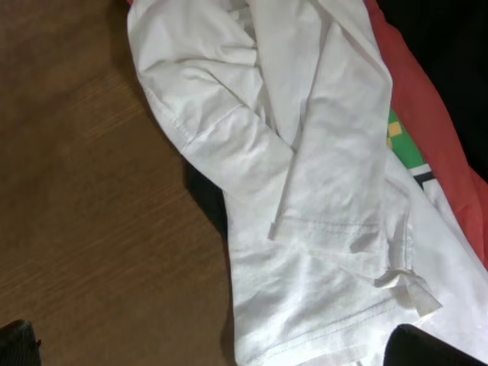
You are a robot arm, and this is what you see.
Estimate the vertical offset, in the tool frame, from the end-effector axis to the white garment near x=269, y=104. Use cm. Answer in a sentence.
Answer: Seen from the wrist camera, the white garment near x=269, y=104 sits off the gripper axis vertically, at 2.5 cm up.
How far away along the pointing direction is the white garment near x=269, y=104 from the gripper fingertips? Use cm. Answer in a sentence.
Answer: Only counting the approach direction, the white garment near x=269, y=104 is forward of the fingertip plane by 20.7 cm.
How far to the left or right of where the gripper is pointing is the white garment near x=269, y=104? Use cm. Answer in a sentence.
Answer: The left/right gap between the gripper fingers and the white garment near x=269, y=104 measures 4.1 cm right.
